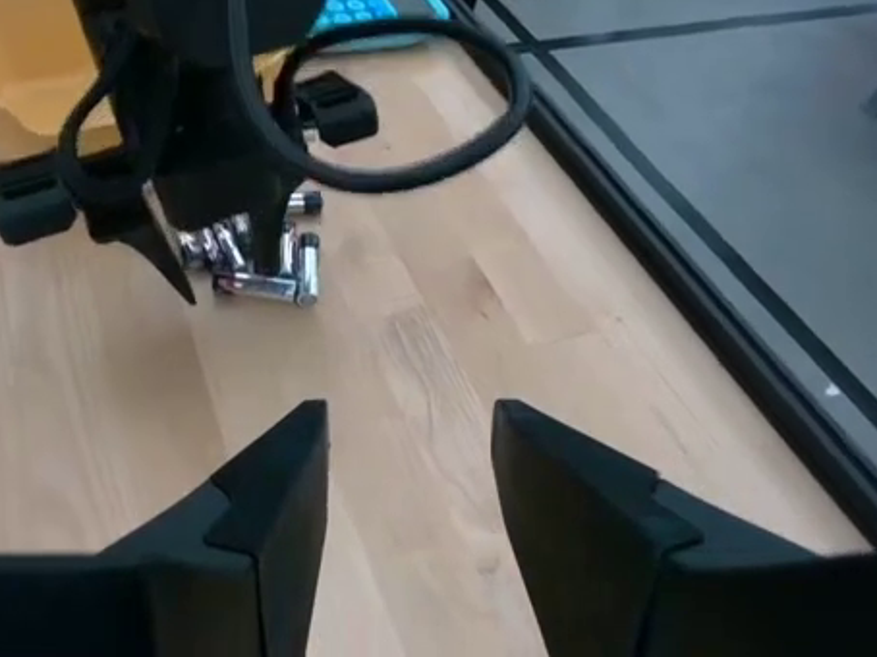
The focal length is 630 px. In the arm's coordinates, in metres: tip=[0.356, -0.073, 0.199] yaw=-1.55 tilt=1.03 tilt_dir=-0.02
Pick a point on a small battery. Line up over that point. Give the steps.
Small battery: pixel (288, 261)
Spot straight below the gripper: (342, 644)
Offset right in the image ≈ -0.036 m
Offset up in the image ≈ 0.200 m
Image right, in the arm's axes = (cos(yaw), sin(yaw)) = (cos(-1.55), sin(-1.55)) = (0.021, -1.000)
Image up, in the arm's axes = (-sin(yaw), cos(yaw)) = (1.000, 0.021)
Move = offset right × image right + offset up × image up = -0.036 × (0.021, -1.000) + 0.200 × (1.000, 0.021) = (0.199, 0.040) m
Goal = tip + move = (0.356, -0.073) + (0.199, 0.040) = (0.555, -0.033) m
Length of the move = √(0.199² + 0.040²) = 0.203 m
Lined up before the move (within 0.02 m)? 0.203 ≥ 0.02, so no
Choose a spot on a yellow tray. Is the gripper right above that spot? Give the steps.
Yellow tray: pixel (10, 39)
Spot straight below the gripper: (342, 644)
Offset right in the image ≈ -0.229 m
Offset up in the image ≈ 0.343 m
Image right, in the arm's axes = (cos(yaw), sin(yaw)) = (cos(-1.55), sin(-1.55)) = (0.021, -1.000)
Image up, in the arm's axes = (-sin(yaw), cos(yaw)) = (1.000, 0.021)
Move = offset right × image right + offset up × image up = -0.229 × (0.021, -1.000) + 0.343 × (1.000, 0.021) = (0.338, 0.236) m
Goal = tip + move = (0.356, -0.073) + (0.338, 0.236) = (0.694, 0.163) m
Length of the move = √(0.338² + 0.236²) = 0.412 m
Lined up (within 0.02 m)? 0.412 ≥ 0.02, so no
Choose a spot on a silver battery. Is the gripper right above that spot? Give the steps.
Silver battery: pixel (232, 283)
Spot straight below the gripper: (342, 644)
Offset right in the image ≈ -0.066 m
Offset up in the image ≈ 0.182 m
Image right, in the arm's axes = (cos(yaw), sin(yaw)) = (cos(-1.55), sin(-1.55)) = (0.021, -1.000)
Image up, in the arm's axes = (-sin(yaw), cos(yaw)) = (1.000, 0.021)
Move = offset right × image right + offset up × image up = -0.066 × (0.021, -1.000) + 0.182 × (1.000, 0.021) = (0.181, 0.070) m
Goal = tip + move = (0.356, -0.073) + (0.181, 0.070) = (0.537, -0.003) m
Length of the move = √(0.181² + 0.070²) = 0.194 m
Lined up (within 0.02 m)? 0.194 ≥ 0.02, so no
